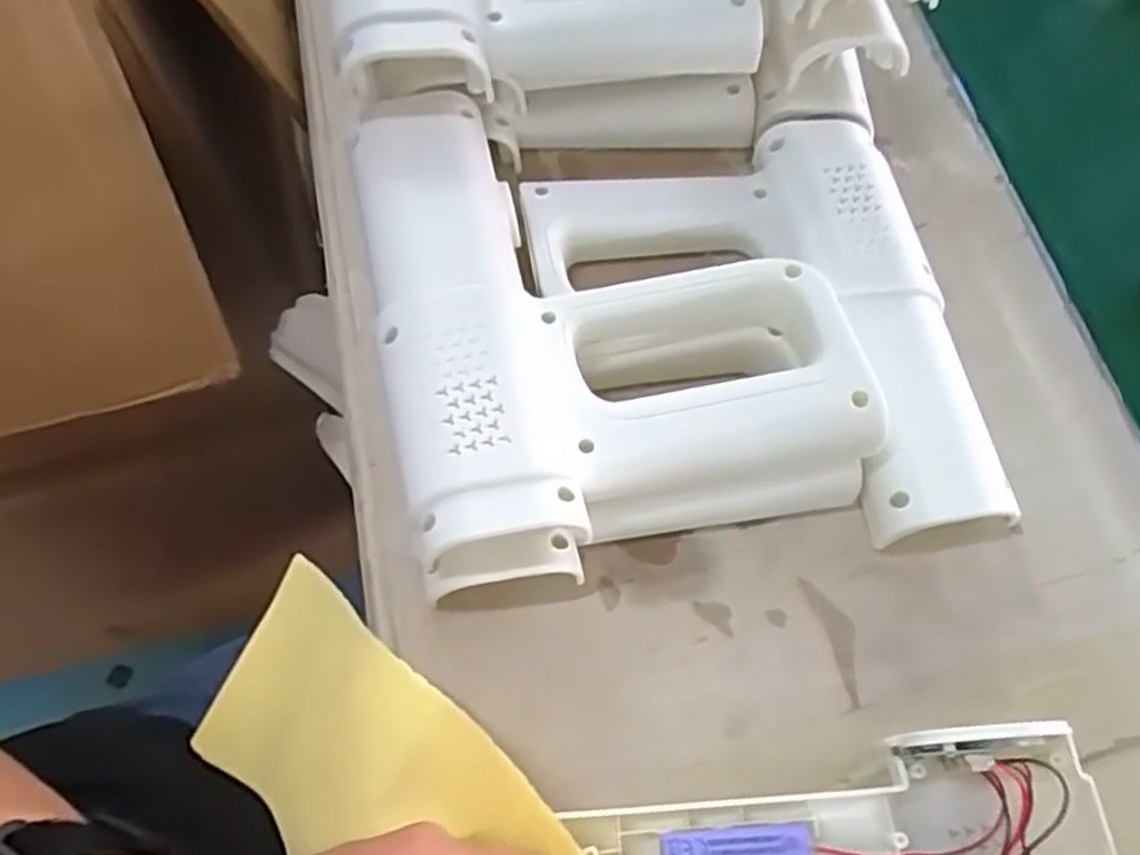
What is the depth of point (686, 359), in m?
0.312
